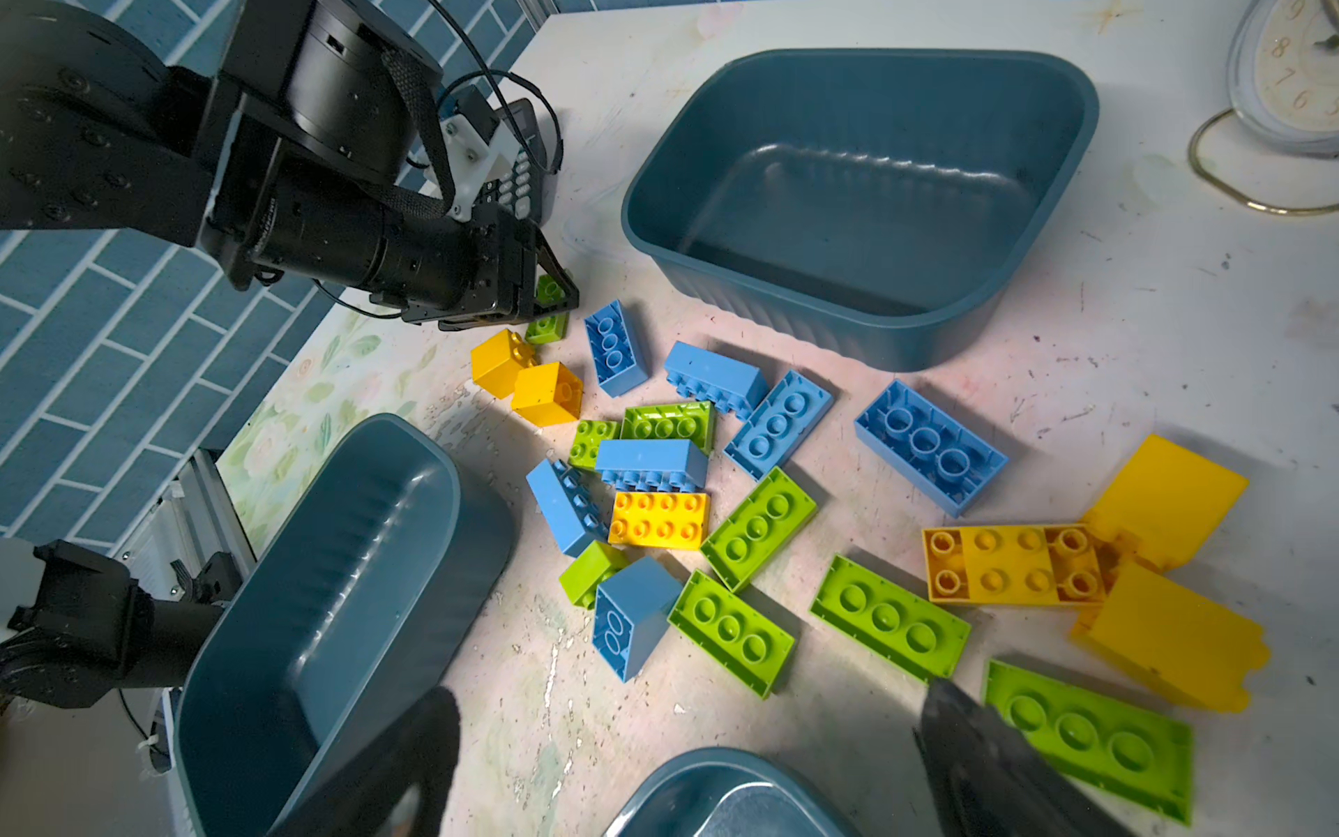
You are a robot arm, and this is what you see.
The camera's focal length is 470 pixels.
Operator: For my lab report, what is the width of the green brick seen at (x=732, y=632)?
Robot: 1.2 inches
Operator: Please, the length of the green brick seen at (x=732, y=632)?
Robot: 2.5 inches
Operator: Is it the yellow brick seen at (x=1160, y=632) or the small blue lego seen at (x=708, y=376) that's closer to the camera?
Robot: the yellow brick
